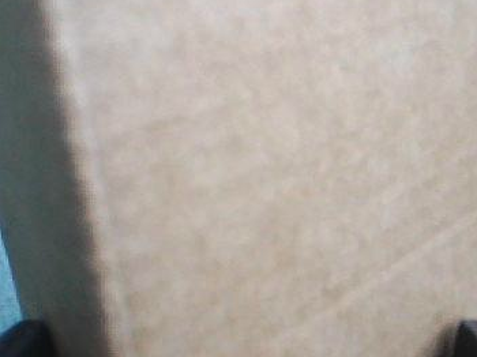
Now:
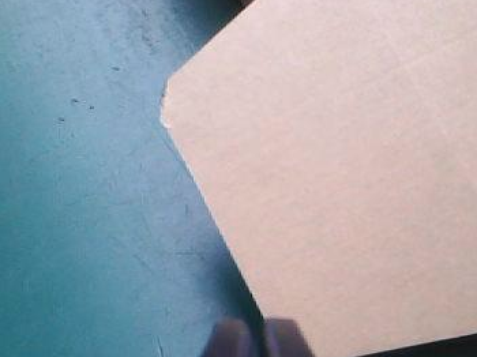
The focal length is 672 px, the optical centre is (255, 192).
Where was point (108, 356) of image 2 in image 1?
out of view
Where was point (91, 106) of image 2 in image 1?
out of view
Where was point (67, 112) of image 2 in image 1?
out of view
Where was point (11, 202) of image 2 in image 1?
out of view
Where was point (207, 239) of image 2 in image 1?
out of view
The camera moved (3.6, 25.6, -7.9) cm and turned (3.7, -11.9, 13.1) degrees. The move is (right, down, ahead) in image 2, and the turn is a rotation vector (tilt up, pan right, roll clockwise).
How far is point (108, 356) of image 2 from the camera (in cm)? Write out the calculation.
Match in image 1: out of view, so can't triangulate
Depth by eye: about 30.0 cm
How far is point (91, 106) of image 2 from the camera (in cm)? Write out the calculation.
Match in image 1: out of view, so can't triangulate
Depth by eye: about 37.1 cm
